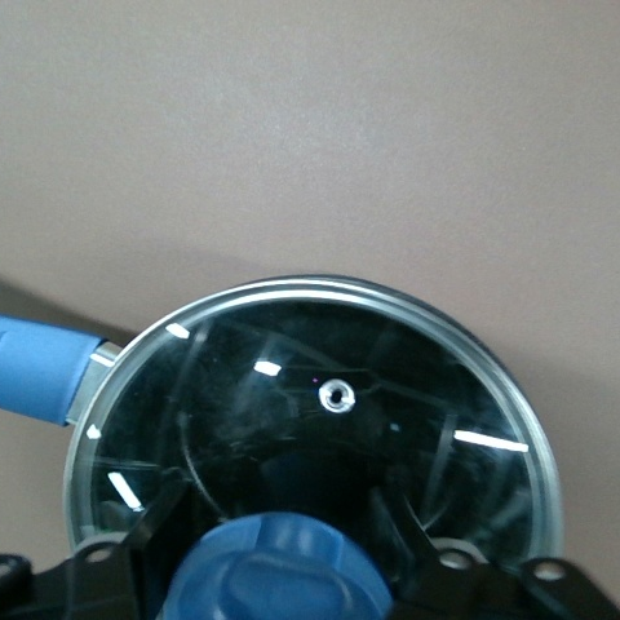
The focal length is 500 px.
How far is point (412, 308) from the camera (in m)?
0.17
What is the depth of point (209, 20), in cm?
23.5
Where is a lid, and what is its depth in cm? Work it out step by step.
Position in the image: (278, 394)
Endpoints: (92, 402), (544, 436)
Span in pixels = √((544 - 92)² + (436 - 402)²) = 453 px
True span ≈ 15.5 cm
Depth = focal length × true span / span in pixels = 500 × 15.5 / 453 = 17.1 cm
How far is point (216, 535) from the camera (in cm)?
12.7
